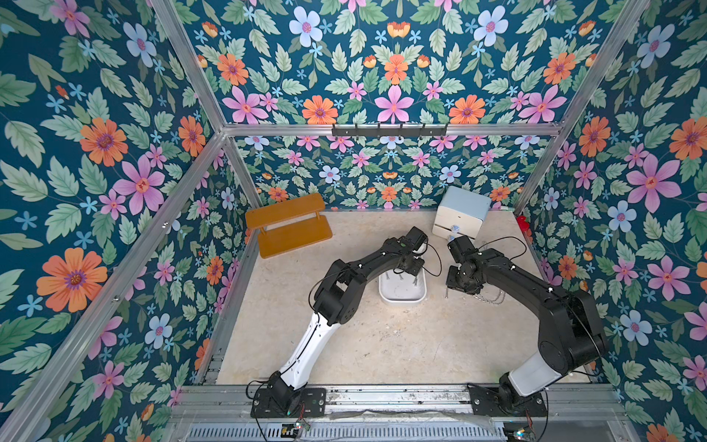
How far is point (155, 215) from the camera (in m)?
0.679
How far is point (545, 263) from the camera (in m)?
1.078
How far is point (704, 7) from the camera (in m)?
0.558
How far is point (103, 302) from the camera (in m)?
0.528
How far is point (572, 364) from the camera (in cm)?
45.2
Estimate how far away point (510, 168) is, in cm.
109.7
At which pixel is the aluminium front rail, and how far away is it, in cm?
(587, 412), 73.9 cm
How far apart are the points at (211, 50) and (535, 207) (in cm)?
127.5
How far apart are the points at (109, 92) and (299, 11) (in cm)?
47.9
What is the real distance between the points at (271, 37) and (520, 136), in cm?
87.7
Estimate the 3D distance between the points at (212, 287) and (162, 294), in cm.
21.3
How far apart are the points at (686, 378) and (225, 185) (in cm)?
141.0
